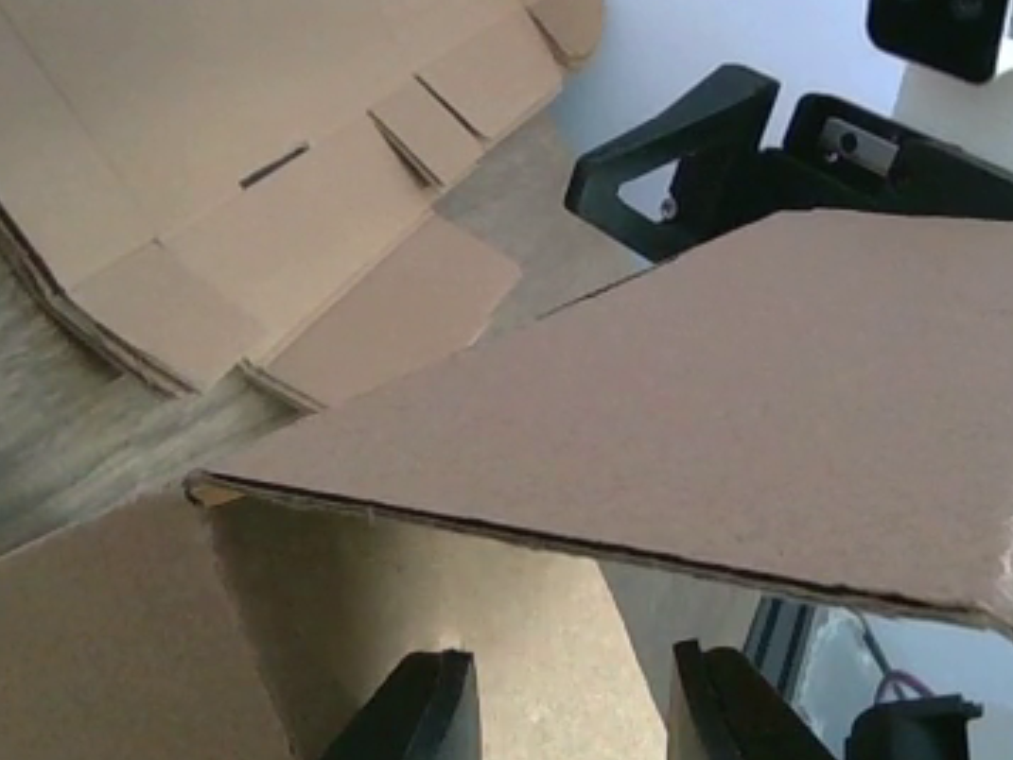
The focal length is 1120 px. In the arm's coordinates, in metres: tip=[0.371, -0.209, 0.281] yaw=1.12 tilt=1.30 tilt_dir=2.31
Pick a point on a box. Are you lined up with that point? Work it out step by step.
Box: at (949, 421)
Spot straight below the gripper: (574, 715)
Gap right in the picture ≈ 0.007 m
Gap up in the picture ≈ 0.019 m
Picture right, in the arm's axes = (cos(yaw), sin(yaw)) = (cos(1.12), sin(1.12)) = (0.436, 0.900)
Picture up, in the arm's axes = (-sin(yaw), cos(yaw)) = (-0.900, 0.436)
Move = gap right × picture right + gap up × picture up = 0.007 × (0.436, 0.900) + 0.019 × (-0.900, 0.436) = (-0.014, 0.015) m
Goal = tip + move = (0.371, -0.209) + (-0.014, 0.015) = (0.357, -0.194) m
Length of the move = √((-0.014)² + 0.015²) = 0.021 m
Lined up (within 0.02 m)? 0.021 ≥ 0.02, so no
